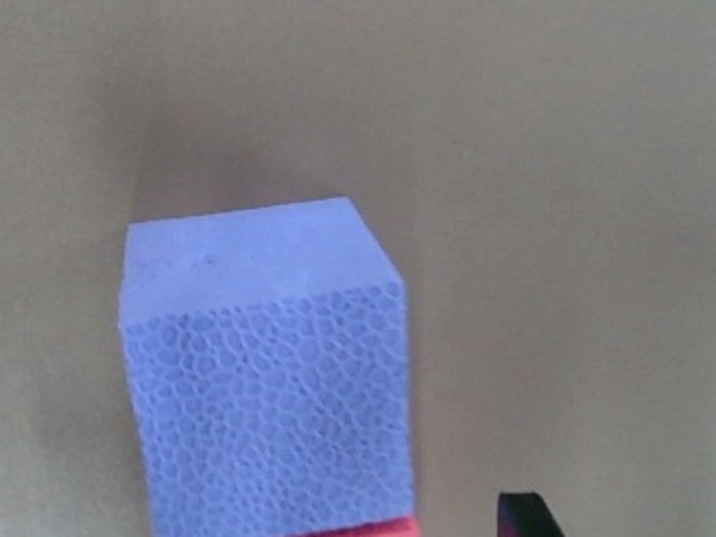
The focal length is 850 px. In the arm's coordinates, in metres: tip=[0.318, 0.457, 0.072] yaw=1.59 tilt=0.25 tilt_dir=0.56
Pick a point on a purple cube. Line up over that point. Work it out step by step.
Purple cube: at (269, 374)
Going straight down, the gripper lands at: (244, 476)
Error right in the picture ≈ 0.005 m
Error up in the picture ≈ 0.023 m
Picture right, in the arm's axes = (cos(yaw), sin(yaw)) = (cos(1.59), sin(1.59)) = (-0.019, 1.000)
Picture up, in the arm's axes = (-sin(yaw), cos(yaw)) = (-1.000, -0.019)
Move = error right × picture right + error up × picture up = 0.005 × (-0.019, 1.000) + 0.023 × (-1.000, -0.019) = (-0.023, 0.005) m
New position = tip + move = (0.318, 0.457) + (-0.023, 0.005) = (0.295, 0.462) m
Distance to move = √((-0.023)² + 0.005²) = 0.024 m
Lined up before the move (within 0.02 m)? 0.024 ≥ 0.02, so no
